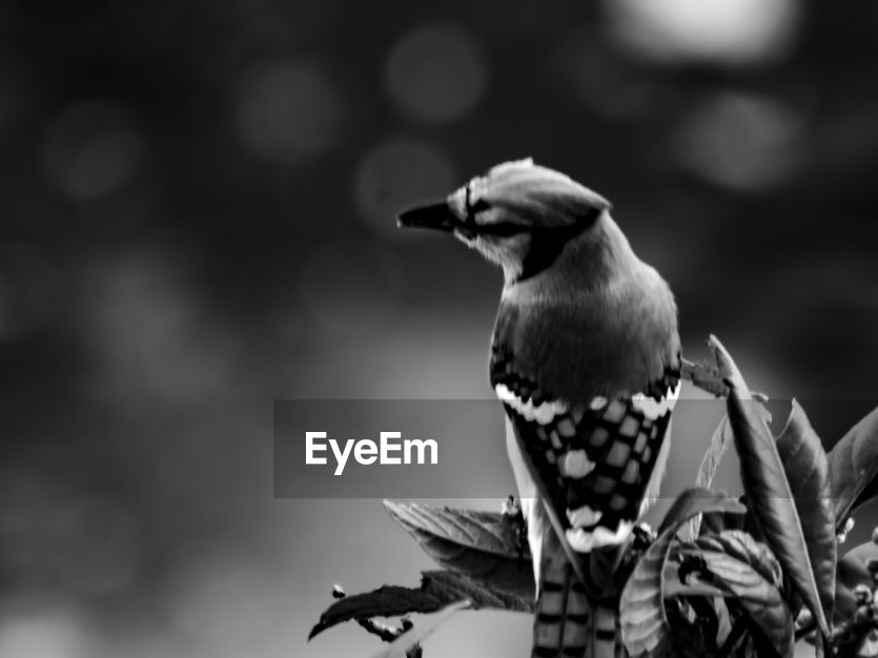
| the leaf seen at x=770, y=495 depth estimate | 28 inches |
| line length the bird seen at x=570, y=445 to the leaf seen at x=770, y=495 | 3 inches |
| the bird seen at x=570, y=445 distance from lens | 30 inches |
